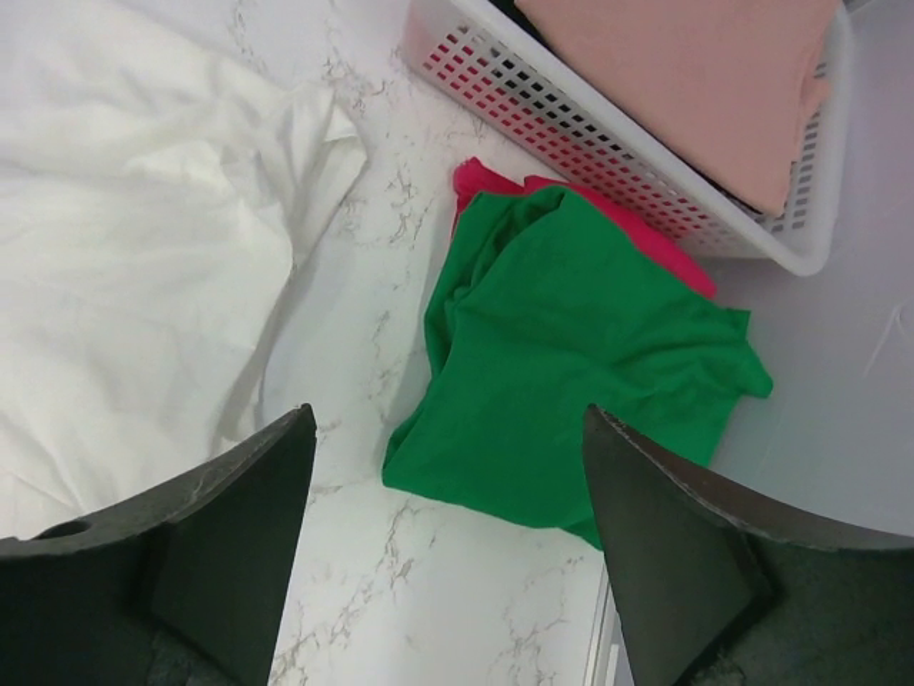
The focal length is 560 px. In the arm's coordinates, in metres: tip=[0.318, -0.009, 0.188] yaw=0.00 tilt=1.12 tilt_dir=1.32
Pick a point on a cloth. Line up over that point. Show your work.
Cloth: pixel (553, 320)
Where the gripper would land: (299, 439)
Gap right in the picture ~ 0.137 m
Gap up in the picture ~ 0.070 m
Picture right, in the arm's axes = (cos(yaw), sin(yaw)) = (cos(0.00), sin(0.00)) = (1.000, 0.000)
Picture up, in the arm's axes = (-sin(yaw), cos(yaw)) = (0.000, 1.000)
Move = gap right * picture right + gap up * picture up = 0.137 * (1.000, 0.000) + 0.070 * (0.000, 1.000) = (0.137, 0.070) m
Goal = tip + move = (0.318, -0.009) + (0.137, 0.070) = (0.455, 0.061) m
Distance to move = sqrt(0.137**2 + 0.070**2) = 0.154 m
Already lined up (within 0.02 m)? 0.154 >= 0.02, so no
